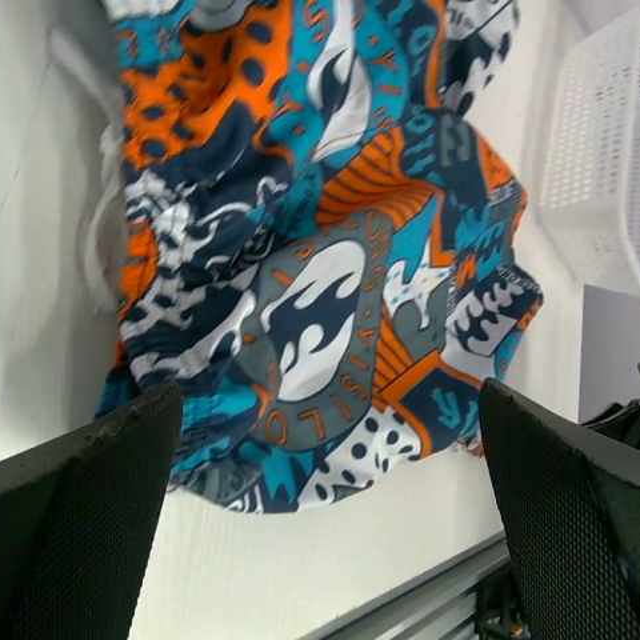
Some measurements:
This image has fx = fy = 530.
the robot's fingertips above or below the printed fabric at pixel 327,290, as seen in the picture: below
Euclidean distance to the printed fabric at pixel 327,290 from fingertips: 15.1 cm
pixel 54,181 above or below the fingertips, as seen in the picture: above
